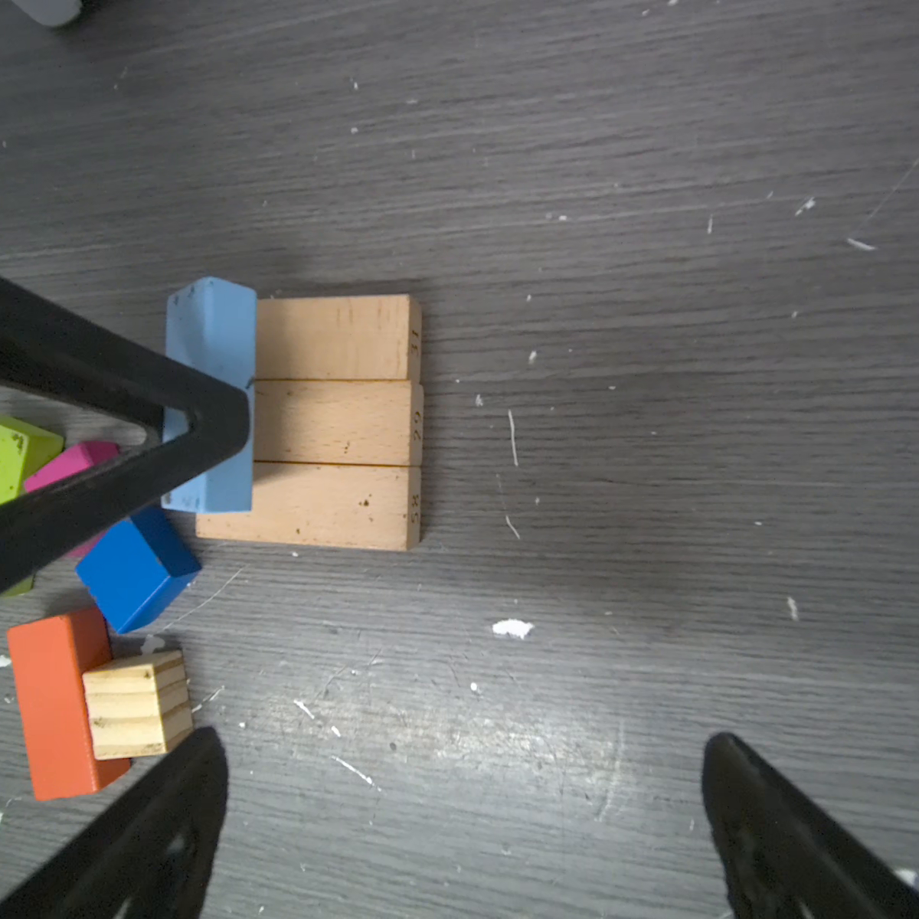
the matte orange bar forward offset from fingertips along the gripper's axis:
2.6 inches
the dark blue cube seen at (135, 569) forward offset from fingertips along the gripper's axis:
3.2 inches
the pale striped-grain cube seen at (135, 704) depth from viewpoint:
7.1 inches
side offset from the jaws to the dark blue cube seen at (135, 569):
left: 4.4 inches
lateral move to align with the matte orange bar:
left: 5.7 inches
